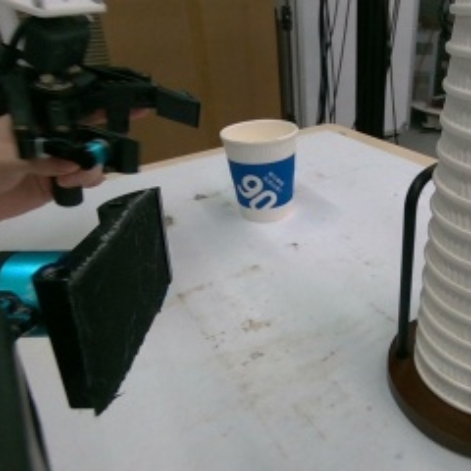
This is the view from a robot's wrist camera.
Before the grasp: does the cup at (271,203) fit within a 3 cm grip aperture? (yes/no)
No.

Range to the cup at (271,203)? Reply in plain English.
I'd say 44.3 cm.

